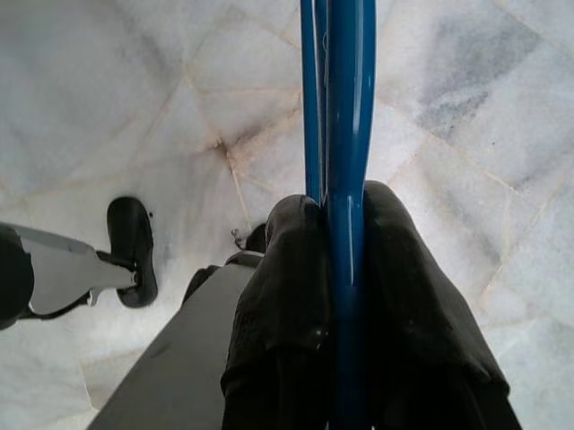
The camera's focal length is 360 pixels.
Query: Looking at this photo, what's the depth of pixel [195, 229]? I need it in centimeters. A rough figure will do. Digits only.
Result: 66
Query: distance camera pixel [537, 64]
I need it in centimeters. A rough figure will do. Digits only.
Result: 64
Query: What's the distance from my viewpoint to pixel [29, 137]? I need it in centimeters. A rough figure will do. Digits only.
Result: 64
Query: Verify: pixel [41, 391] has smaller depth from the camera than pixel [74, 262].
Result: Nope.
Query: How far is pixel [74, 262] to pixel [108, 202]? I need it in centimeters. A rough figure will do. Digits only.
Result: 25
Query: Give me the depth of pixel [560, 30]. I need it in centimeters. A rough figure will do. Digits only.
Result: 64
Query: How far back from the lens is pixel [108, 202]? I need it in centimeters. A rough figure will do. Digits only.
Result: 65
